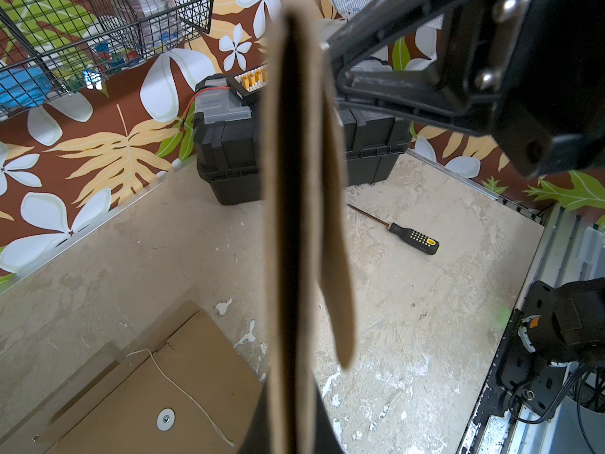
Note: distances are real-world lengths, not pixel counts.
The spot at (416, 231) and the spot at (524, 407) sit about 28.0 cm from each other.
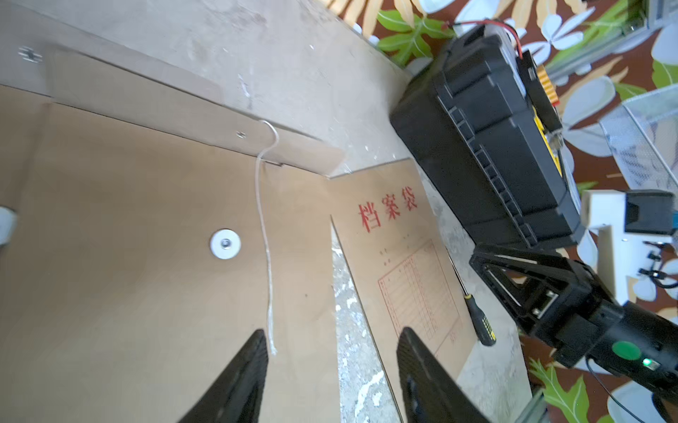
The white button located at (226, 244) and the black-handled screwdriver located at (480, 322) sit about 46.5 cm from each other.
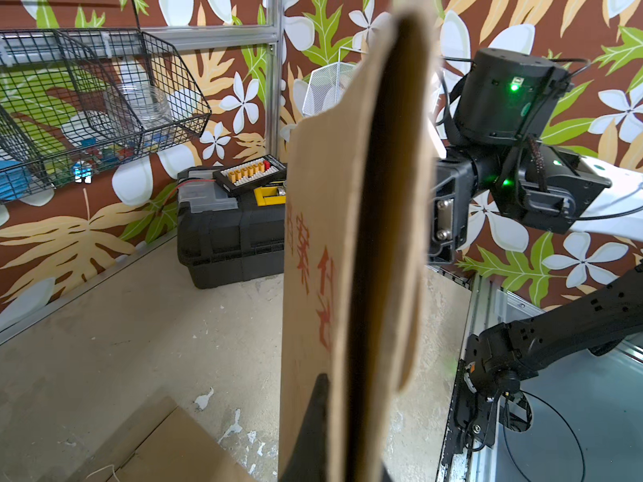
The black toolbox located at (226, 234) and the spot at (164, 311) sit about 20.1 cm from each other.
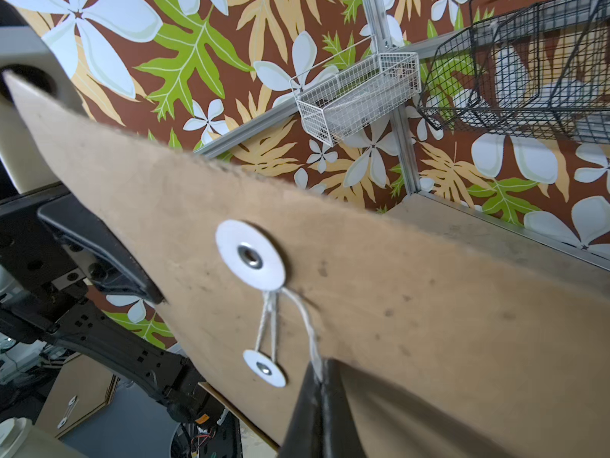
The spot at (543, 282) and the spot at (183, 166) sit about 7.8 cm from each other.
